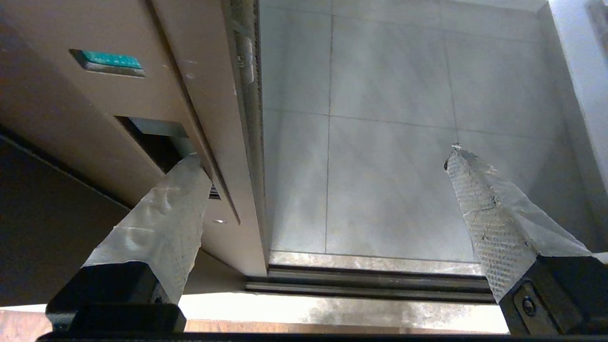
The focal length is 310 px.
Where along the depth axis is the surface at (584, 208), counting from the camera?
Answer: approximately 53.6 in
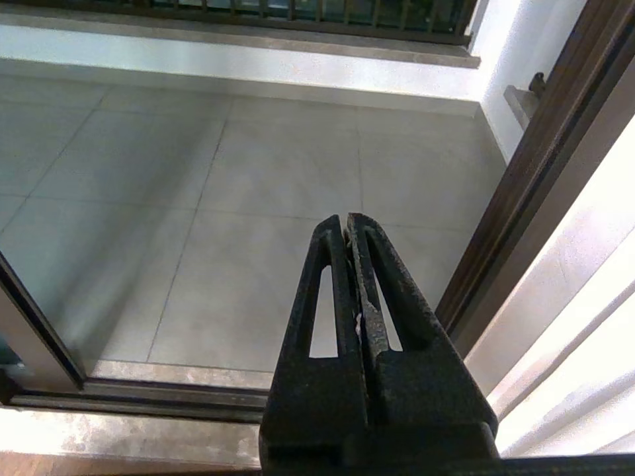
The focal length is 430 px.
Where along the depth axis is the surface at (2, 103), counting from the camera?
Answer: approximately 71.6 in
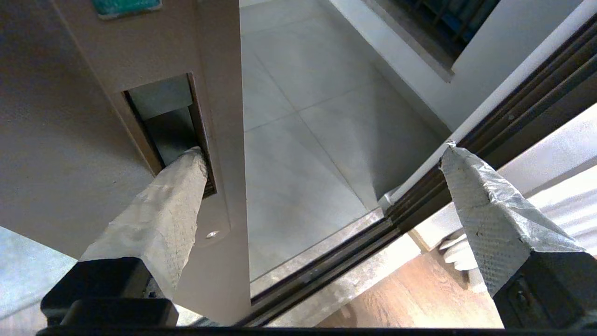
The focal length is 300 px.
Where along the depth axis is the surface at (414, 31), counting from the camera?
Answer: approximately 58.4 in
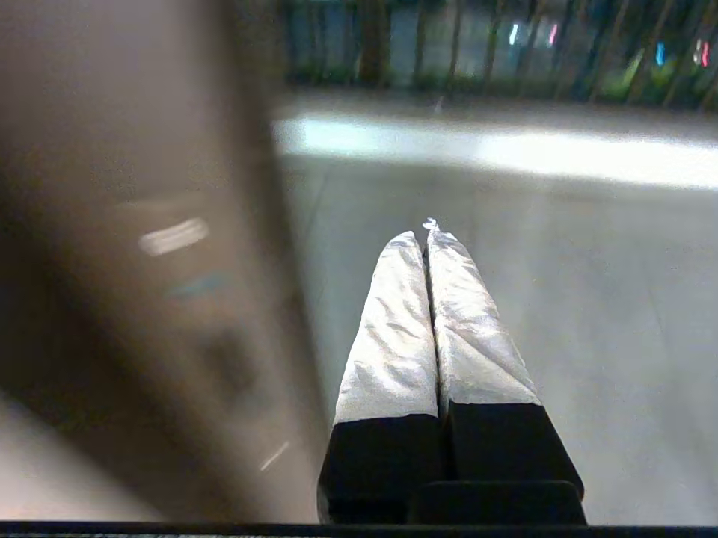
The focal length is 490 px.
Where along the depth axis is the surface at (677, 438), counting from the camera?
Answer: approximately 50.0 in
